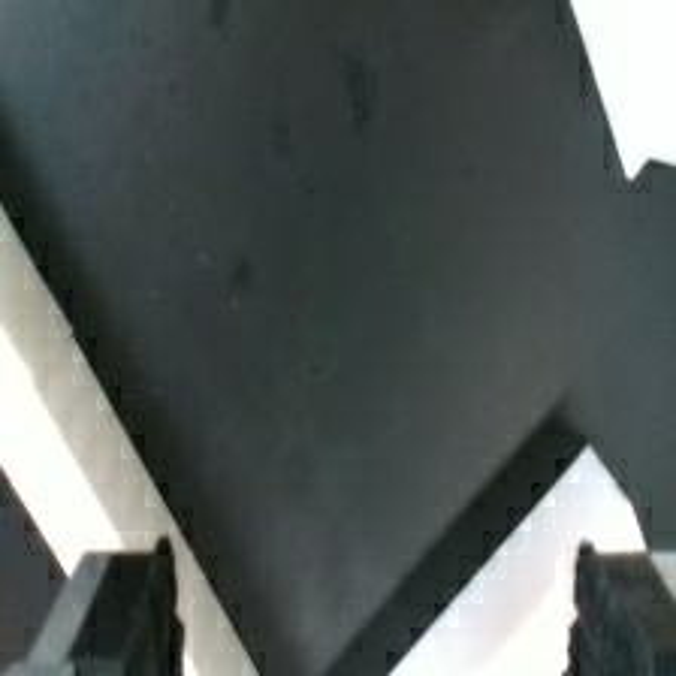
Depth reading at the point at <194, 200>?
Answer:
Close to 18.2 cm.
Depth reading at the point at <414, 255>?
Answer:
Close to 18.9 cm.
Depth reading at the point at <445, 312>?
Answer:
Close to 19.3 cm.
